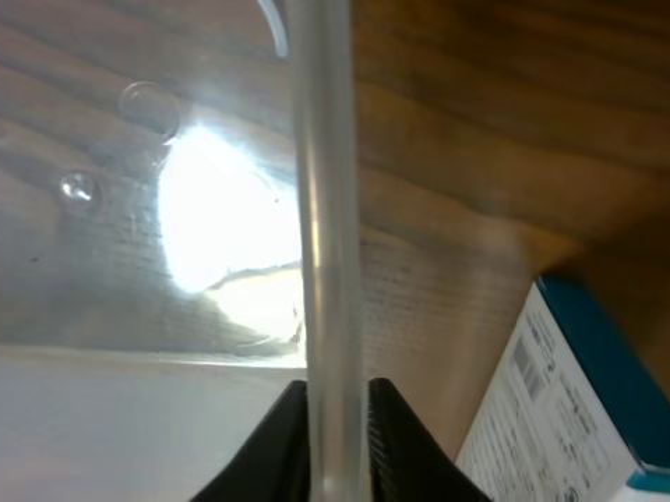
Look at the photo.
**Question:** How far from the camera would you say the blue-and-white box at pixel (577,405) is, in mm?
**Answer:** 127 mm.

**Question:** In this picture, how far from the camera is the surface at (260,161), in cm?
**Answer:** 15.0 cm.

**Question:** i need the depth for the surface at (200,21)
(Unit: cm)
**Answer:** 13.0 cm.

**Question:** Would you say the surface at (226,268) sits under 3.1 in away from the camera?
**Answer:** No.

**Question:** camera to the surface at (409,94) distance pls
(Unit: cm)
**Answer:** 13.7 cm.

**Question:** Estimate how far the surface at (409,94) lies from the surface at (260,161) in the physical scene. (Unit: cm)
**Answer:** 5.2 cm.

